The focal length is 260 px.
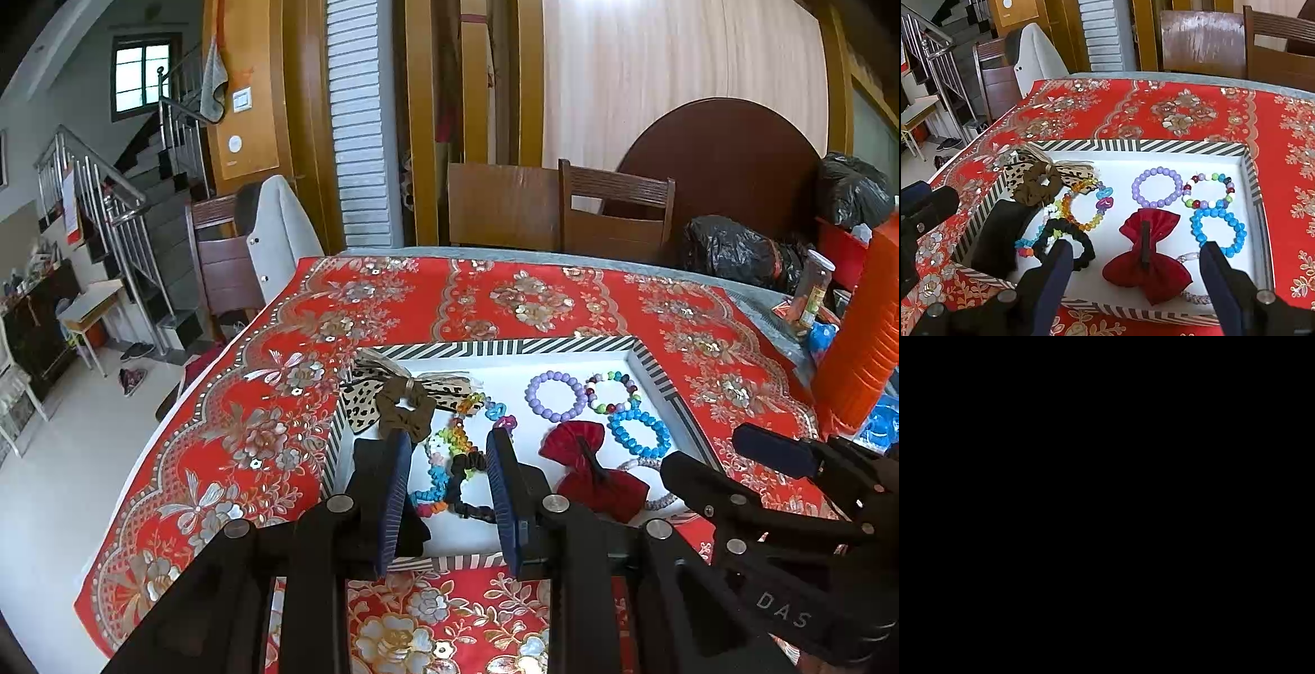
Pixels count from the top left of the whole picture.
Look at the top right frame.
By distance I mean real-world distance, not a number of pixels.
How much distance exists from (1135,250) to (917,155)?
308.6 cm

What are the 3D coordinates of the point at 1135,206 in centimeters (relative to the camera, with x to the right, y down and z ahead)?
(3.3, 4.5, 30.8)

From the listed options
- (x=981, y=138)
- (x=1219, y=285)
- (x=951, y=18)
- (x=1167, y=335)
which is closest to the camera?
(x=1219, y=285)

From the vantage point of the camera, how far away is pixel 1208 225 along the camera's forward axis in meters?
0.26

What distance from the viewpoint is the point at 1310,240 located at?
21.5cm

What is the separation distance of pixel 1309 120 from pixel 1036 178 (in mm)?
498

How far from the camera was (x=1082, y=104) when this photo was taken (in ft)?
1.85

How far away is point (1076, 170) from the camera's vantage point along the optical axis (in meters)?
0.35

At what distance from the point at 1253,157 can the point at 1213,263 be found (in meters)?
0.30

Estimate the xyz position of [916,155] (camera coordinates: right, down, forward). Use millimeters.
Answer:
(-2216, -167, 2394)

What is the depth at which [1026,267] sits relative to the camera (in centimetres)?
26.3

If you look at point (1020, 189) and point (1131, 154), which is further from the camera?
point (1131, 154)

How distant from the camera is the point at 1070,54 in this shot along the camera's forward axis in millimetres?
1213

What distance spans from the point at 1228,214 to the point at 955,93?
2576 millimetres

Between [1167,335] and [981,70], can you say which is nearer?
[1167,335]

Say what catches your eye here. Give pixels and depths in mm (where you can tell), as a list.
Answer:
- black block [997, 240]: 263 mm
- purple bead bracelet [1158, 170]
- red bow [1145, 269]: 220 mm
- black scrunchie [1082, 240]: 268 mm

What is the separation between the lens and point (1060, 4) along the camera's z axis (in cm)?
106.2

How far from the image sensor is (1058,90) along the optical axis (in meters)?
0.66
